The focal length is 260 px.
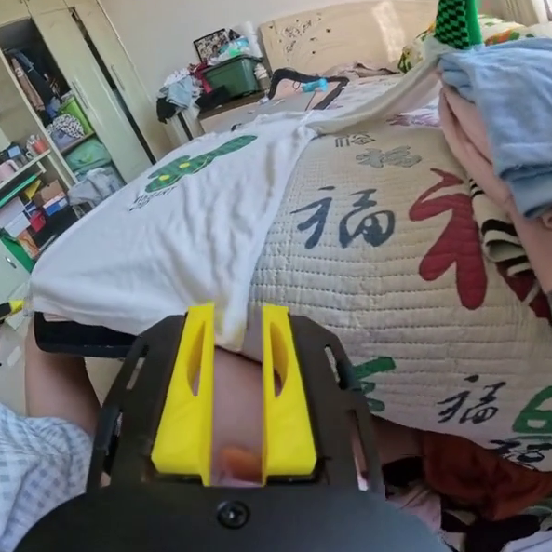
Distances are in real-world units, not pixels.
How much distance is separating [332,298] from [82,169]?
2967 millimetres

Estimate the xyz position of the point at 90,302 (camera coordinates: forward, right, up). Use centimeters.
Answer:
(28.0, -23.6, -2.8)

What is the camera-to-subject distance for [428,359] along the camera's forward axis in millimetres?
198

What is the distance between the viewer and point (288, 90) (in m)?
1.701

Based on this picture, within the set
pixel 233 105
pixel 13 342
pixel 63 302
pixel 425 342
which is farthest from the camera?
pixel 233 105

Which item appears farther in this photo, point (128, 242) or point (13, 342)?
point (13, 342)

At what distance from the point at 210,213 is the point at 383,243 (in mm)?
213

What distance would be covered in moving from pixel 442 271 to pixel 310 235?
0.429 feet

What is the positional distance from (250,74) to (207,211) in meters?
2.448

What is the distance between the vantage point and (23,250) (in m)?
1.700

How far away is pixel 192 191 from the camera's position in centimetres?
42.3

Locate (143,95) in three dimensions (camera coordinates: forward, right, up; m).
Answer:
(2.538, -1.490, 2.260)

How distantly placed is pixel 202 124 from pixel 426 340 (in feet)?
8.440

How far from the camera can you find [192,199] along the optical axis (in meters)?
0.393

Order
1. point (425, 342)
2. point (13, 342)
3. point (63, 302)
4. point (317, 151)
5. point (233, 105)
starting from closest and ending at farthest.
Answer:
point (425, 342), point (63, 302), point (317, 151), point (13, 342), point (233, 105)

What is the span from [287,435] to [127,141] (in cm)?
334.5

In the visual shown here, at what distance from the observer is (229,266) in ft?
0.840

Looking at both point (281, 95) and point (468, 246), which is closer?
point (468, 246)

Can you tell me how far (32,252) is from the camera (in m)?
1.846

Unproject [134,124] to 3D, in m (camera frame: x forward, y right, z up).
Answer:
(2.525, -1.563, 1.835)

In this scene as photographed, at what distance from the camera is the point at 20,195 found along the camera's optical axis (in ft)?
5.652

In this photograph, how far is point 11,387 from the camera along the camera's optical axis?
100.4cm

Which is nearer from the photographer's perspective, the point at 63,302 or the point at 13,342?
the point at 63,302
